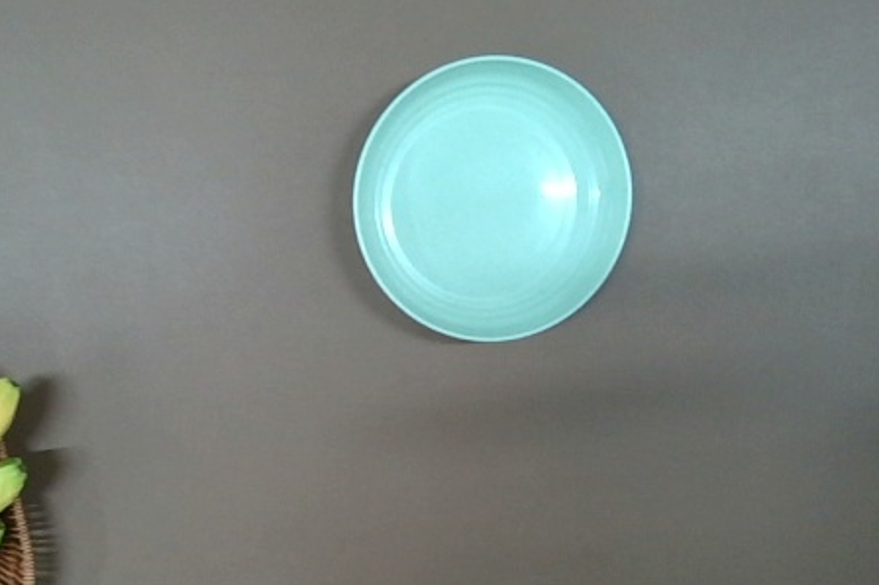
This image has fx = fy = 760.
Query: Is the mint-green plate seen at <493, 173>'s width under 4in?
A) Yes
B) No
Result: B
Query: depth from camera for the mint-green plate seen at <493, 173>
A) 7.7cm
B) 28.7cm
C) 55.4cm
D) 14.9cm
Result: C
